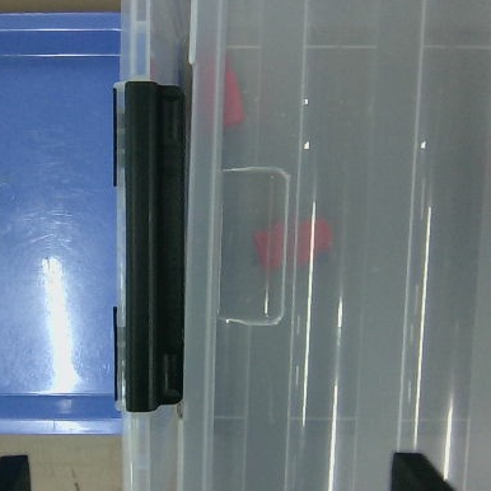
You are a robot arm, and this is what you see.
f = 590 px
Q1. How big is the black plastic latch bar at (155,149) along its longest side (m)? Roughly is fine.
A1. 0.18 metres

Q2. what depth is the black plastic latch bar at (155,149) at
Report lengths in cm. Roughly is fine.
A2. 31 centimetres

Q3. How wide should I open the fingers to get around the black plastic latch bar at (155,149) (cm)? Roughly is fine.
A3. 3 centimetres

